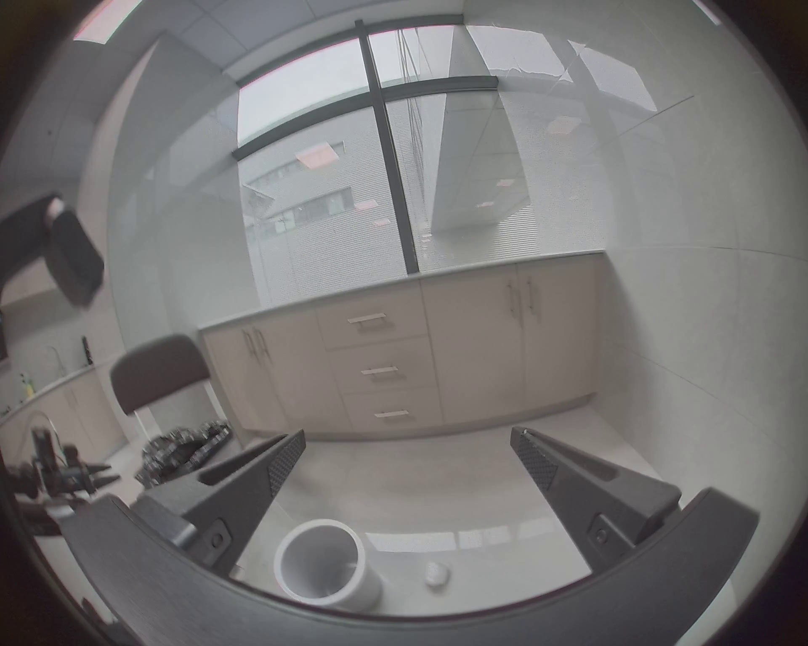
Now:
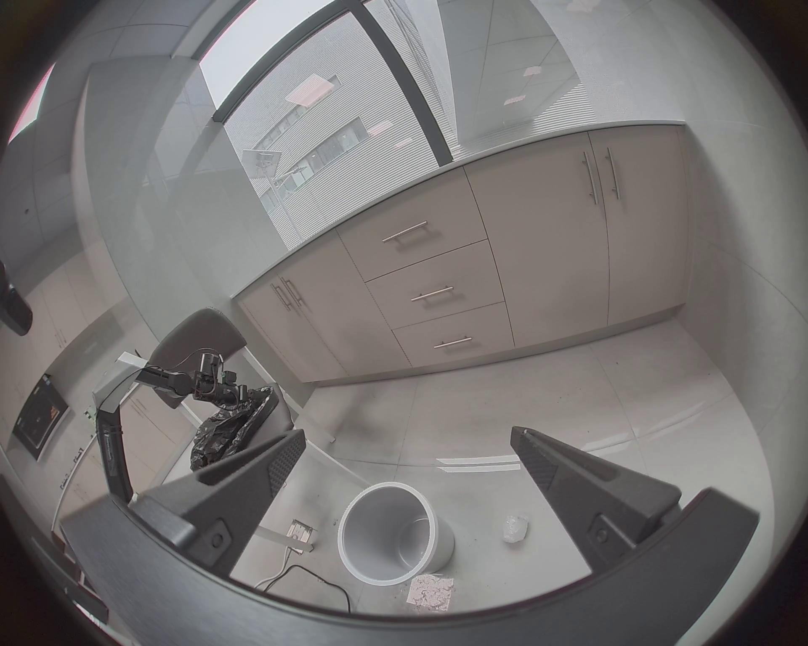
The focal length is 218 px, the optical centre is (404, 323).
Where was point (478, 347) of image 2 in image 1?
[413, 420]
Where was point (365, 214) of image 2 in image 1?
[339, 297]
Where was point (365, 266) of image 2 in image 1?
[330, 338]
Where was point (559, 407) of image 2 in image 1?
[479, 475]
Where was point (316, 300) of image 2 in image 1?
[279, 355]
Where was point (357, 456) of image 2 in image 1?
[291, 506]
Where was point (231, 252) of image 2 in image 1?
[209, 287]
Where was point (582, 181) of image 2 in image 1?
[507, 299]
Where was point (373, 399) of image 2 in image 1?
[311, 457]
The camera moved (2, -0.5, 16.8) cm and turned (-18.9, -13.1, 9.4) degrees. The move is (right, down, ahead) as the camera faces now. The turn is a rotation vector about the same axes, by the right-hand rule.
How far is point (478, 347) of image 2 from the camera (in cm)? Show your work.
Match in image 1: (413, 420)
Lens distortion: small
Corrected for the turn = (413, 420) rotated by (18.9, 13.1, -9.4) degrees = (471, 338)
Disparity in y = 338 - 347 = -9 px, too small to triangulate
Depth: about 83.4 cm
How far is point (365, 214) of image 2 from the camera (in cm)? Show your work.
Match in image 1: (339, 297)
Lens distortion: too large to triangulate
Depth: about 63.6 cm
